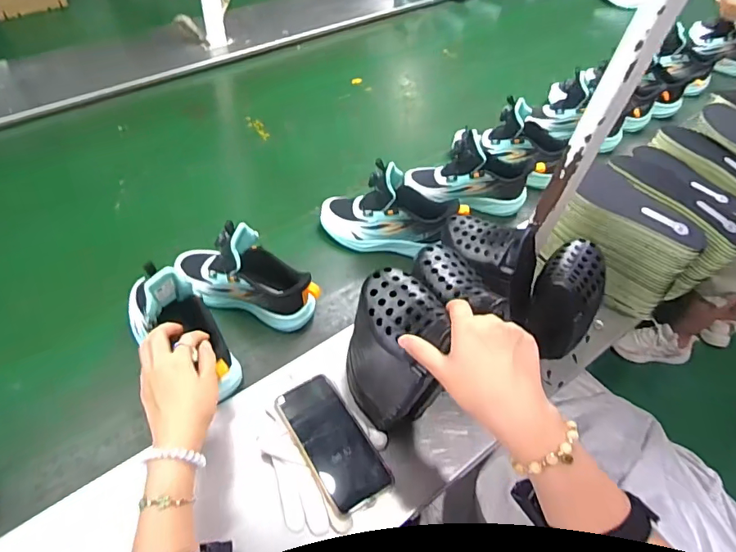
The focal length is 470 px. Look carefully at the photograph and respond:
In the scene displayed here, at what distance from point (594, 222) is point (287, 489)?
0.53 meters

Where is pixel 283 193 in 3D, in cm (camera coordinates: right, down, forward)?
(-22.2, -21.4, 120.2)

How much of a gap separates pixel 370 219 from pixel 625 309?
1.327 ft

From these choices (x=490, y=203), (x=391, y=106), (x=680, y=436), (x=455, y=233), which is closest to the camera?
(x=455, y=233)

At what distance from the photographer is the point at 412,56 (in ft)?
4.32

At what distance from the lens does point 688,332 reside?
139.2cm

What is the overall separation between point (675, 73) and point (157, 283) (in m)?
1.27

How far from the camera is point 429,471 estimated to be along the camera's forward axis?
0.56 meters

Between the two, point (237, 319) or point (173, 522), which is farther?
point (237, 319)

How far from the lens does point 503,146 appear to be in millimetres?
906

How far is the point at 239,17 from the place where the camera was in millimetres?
1148

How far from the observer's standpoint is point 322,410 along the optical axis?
56.3 centimetres

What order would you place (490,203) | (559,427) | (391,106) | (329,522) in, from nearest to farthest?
(559,427) → (329,522) → (490,203) → (391,106)

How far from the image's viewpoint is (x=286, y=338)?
2.260ft

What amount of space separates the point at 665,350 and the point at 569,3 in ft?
4.01

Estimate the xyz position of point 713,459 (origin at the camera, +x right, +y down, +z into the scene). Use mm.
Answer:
(919, 491, 1334)

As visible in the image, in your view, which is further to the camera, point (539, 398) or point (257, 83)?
point (257, 83)

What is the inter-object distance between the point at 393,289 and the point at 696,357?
1.44 meters

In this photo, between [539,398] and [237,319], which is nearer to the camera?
[539,398]

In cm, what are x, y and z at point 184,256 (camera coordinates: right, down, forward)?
(-27.3, -2.8, 67.3)

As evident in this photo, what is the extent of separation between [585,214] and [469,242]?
18.5cm

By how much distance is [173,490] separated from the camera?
16.06 inches

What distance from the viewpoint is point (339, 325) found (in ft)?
2.29
